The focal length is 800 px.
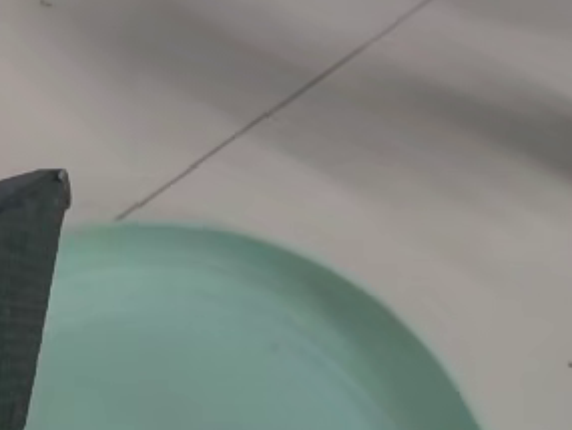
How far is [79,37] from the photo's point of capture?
0.391m

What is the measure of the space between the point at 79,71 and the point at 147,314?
15.0cm

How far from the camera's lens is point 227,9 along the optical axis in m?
0.430

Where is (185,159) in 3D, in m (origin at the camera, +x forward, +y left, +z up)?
(0.337, 0.043, 0.024)

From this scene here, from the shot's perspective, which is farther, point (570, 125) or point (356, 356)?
point (570, 125)

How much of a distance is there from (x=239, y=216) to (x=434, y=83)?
14.8 cm

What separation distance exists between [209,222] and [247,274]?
0.037 m

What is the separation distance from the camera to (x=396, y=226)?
0.327 meters

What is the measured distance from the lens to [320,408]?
0.844 feet

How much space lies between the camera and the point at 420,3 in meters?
0.466

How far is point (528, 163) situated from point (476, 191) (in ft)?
0.124

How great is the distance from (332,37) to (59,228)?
1.136 feet

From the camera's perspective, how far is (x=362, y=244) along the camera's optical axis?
31.7 cm

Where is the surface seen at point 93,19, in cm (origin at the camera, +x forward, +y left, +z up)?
(40.3, 10.0, 10.2)

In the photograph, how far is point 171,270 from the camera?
11.07 inches

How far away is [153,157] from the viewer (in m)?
0.335

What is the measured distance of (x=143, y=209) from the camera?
0.310 meters

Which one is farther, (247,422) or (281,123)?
(281,123)

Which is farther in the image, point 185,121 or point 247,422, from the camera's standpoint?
point 185,121

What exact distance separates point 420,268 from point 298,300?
5.9cm

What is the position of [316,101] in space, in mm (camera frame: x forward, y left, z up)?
(381, -14, 55)
